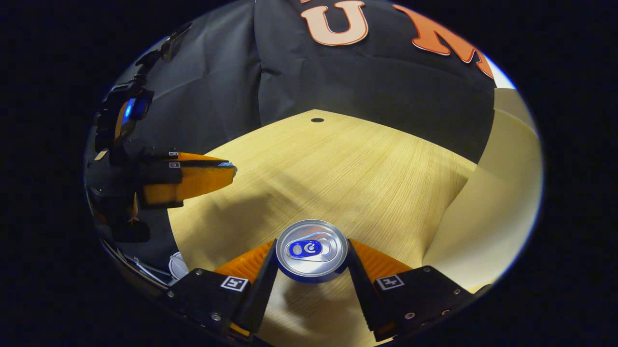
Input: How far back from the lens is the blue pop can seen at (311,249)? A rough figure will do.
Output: ~11 cm.
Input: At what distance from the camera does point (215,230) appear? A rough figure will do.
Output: ~24 cm.
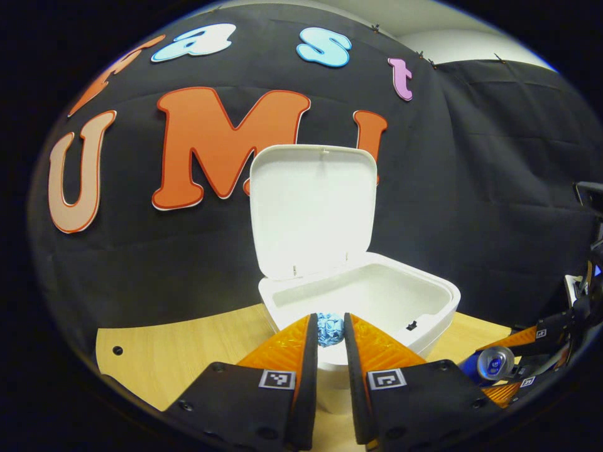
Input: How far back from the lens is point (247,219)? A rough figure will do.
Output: ~49 cm.
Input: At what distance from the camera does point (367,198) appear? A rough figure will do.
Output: ~33 cm.
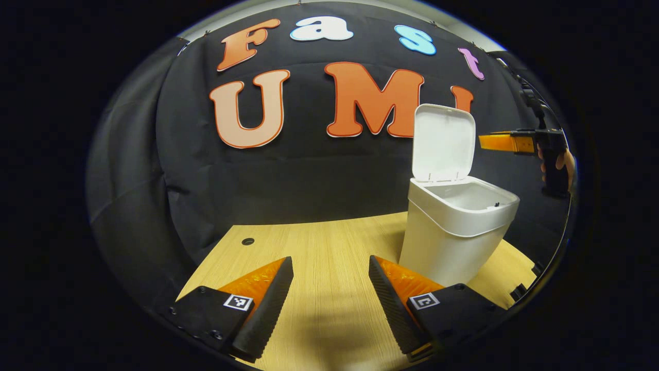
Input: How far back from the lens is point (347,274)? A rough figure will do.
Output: ~41 cm.
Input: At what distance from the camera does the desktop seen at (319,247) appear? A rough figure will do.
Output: ~55 cm.
